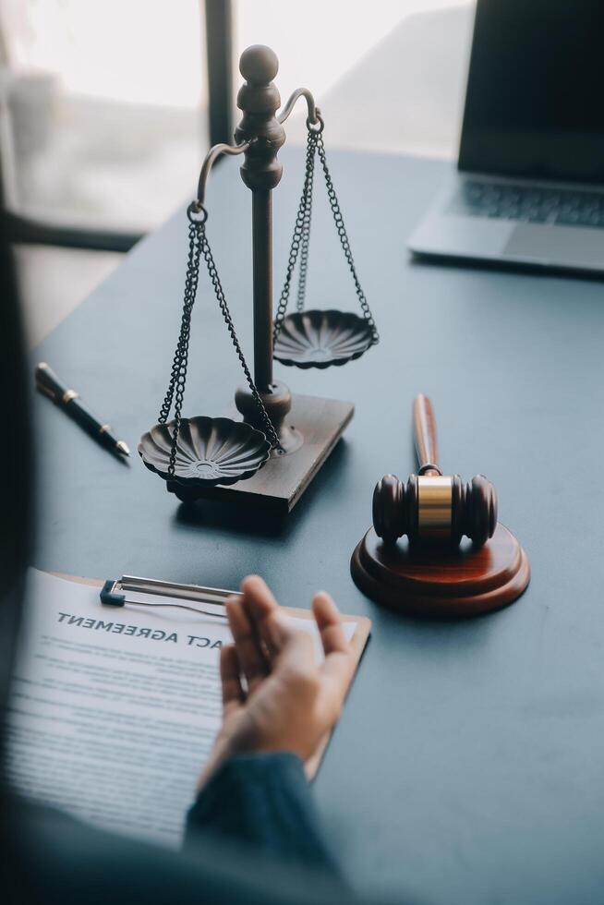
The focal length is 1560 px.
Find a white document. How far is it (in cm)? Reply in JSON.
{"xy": [115, 707], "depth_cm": 100.6}
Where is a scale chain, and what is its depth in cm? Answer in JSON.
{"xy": [184, 342], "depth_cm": 110.1}
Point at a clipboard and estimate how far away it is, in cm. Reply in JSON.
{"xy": [210, 608], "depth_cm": 108.9}
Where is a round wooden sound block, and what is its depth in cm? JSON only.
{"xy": [442, 575], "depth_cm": 108.1}
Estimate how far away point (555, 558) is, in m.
1.136
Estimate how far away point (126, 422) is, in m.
1.299
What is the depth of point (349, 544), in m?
1.153
